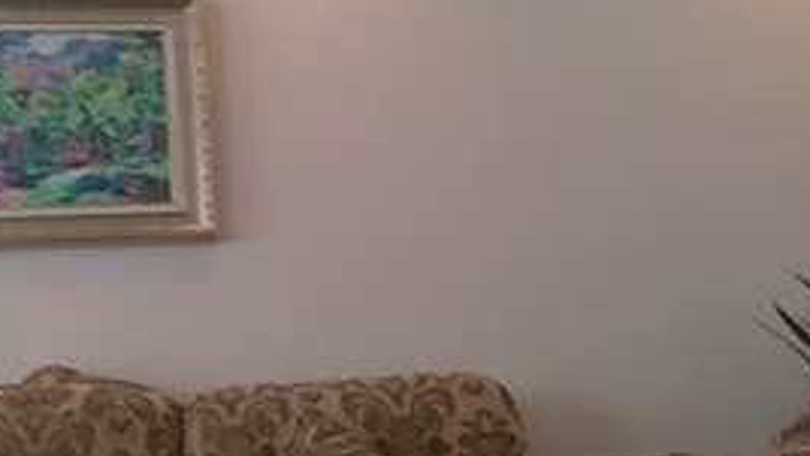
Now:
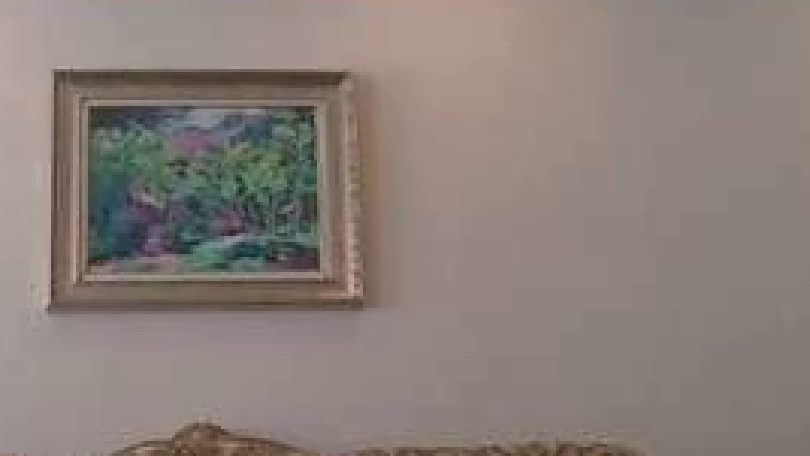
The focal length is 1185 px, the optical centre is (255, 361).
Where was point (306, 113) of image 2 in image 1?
[153, 38]
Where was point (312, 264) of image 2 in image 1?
[163, 196]
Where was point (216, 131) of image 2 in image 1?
[58, 58]
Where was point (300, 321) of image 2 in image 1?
[153, 256]
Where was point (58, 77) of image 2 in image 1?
out of view
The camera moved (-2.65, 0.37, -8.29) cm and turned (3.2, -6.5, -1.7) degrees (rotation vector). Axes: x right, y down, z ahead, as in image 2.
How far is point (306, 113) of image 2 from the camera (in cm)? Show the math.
Same point in image 1: (153, 38)
Lens distortion: small
Without the rotation = (153, 38) rotated by (-3.2, 6.5, 1.7) degrees = (297, 108)
Parallax in x = 297 - 306 = -9 px, too small to triangulate
Depth by eye ≈ 295.0 cm
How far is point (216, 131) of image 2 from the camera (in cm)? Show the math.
Same point in image 1: (58, 58)
Lens distortion: small
Without the rotation = (58, 58) rotated by (-3.2, 6.5, 1.7) degrees = (204, 127)
Parallax in x = 204 - 216 = -12 px
Pixels from centre = 204 - 255 = -51 px
Depth = (focal length · move right - pixels from centre · move ahead) / parallax = (1185 · (-2.65) - (-51) · (-8.29)) / (-12) = (-3140.25 - 422.79) / (-12) = -3563.04 / (-12) = 296.9 cm
